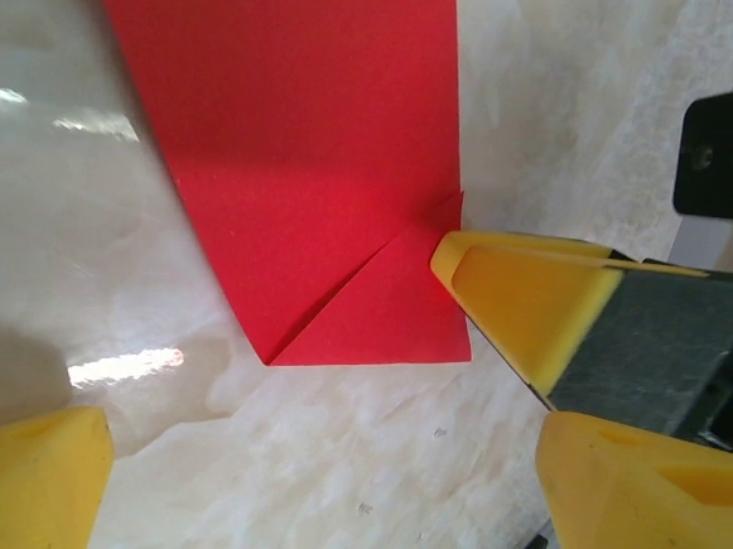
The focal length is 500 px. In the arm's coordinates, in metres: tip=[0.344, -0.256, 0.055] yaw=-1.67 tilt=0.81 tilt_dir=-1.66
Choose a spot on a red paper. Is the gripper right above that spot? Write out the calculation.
Red paper: at (294, 68)
Where the gripper would land: (206, 347)
Offset right in the picture ≈ 0.028 m
Offset up in the picture ≈ 0.061 m
Picture right, in the arm's axes = (cos(yaw), sin(yaw)) = (cos(-1.67), sin(-1.67)) = (-0.099, -0.995)
Picture up, in the arm's axes = (-sin(yaw), cos(yaw)) = (0.995, -0.099)
Move = offset right × picture right + offset up × picture up = 0.028 × (-0.099, -0.995) + 0.061 × (0.995, -0.099) = (0.058, -0.034) m
New position = tip + move = (0.344, -0.256) + (0.058, -0.034) = (0.402, -0.290) m
Distance to move = √(0.058² + (-0.034)²) = 0.067 m
Lined up (within 0.02 m)? 0.067 ≥ 0.02, so no
